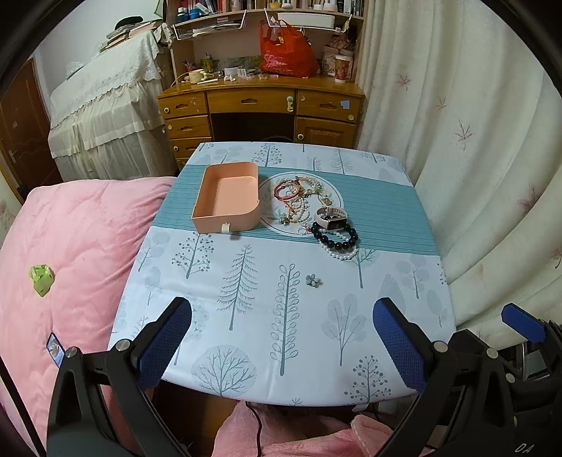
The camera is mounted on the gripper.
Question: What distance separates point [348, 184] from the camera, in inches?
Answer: 20.3 in

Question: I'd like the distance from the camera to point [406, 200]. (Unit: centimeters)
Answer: 49.0 cm

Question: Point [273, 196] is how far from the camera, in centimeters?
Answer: 48.6 cm

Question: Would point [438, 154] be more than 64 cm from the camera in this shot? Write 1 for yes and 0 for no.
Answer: 0

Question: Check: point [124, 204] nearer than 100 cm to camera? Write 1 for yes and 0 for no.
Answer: 1

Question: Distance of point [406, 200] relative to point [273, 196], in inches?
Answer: 13.6 in

